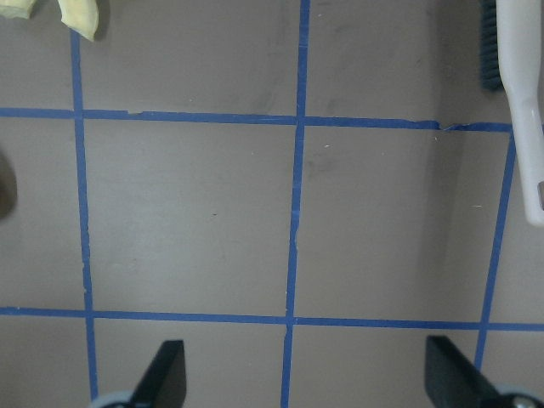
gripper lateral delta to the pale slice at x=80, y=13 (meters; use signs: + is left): +0.20
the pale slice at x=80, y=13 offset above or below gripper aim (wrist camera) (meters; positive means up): +0.23
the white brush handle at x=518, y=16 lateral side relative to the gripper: right
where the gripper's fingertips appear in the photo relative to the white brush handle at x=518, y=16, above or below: below
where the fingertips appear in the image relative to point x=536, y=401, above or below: above
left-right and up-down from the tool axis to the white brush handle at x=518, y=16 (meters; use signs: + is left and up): [-0.22, +0.21]
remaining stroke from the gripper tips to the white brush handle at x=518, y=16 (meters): 0.22
